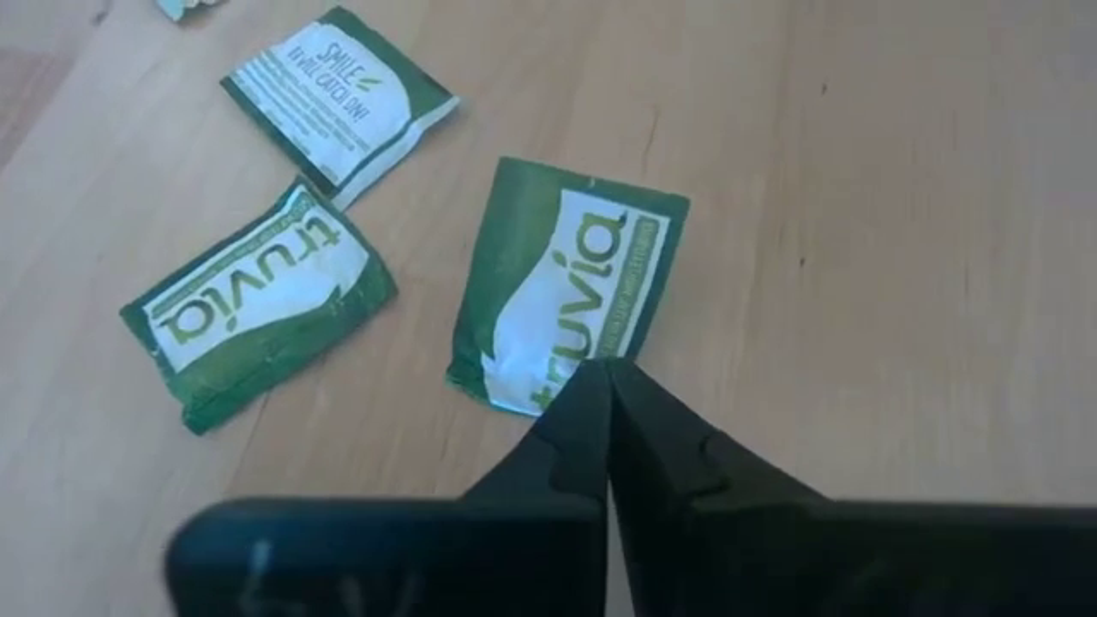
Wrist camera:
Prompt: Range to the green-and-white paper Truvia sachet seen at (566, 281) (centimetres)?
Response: About 11.3 cm

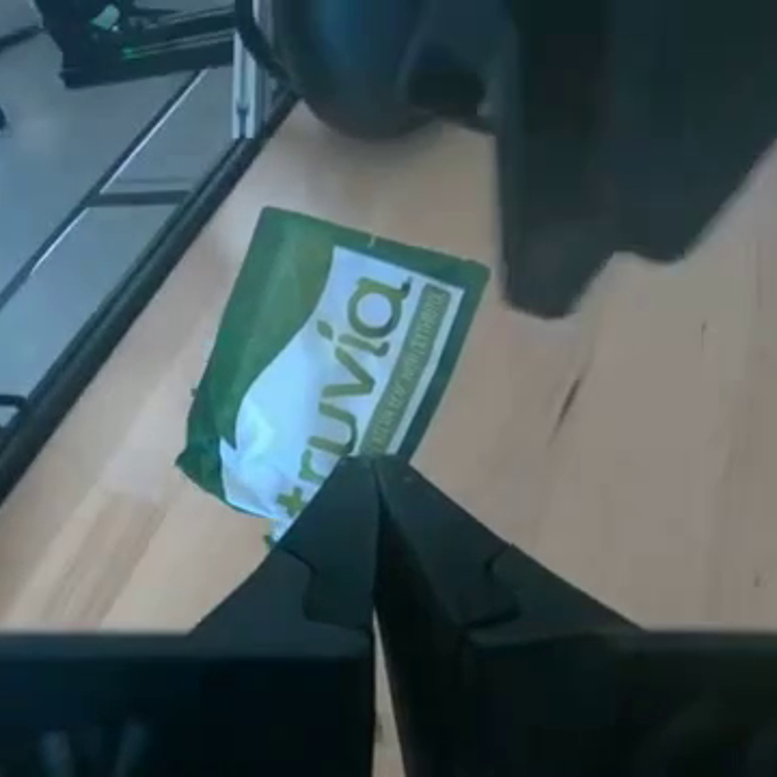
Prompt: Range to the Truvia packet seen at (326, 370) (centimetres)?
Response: About 11.4 cm

